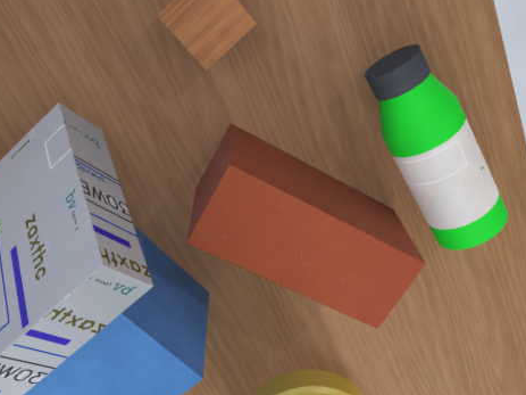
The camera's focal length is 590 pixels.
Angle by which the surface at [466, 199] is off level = 2°
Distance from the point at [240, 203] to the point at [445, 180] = 11 cm
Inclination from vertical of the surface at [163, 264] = 0°
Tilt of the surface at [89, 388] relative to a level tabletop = 0°
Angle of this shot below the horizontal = 67°
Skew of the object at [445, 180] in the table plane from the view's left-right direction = 59°
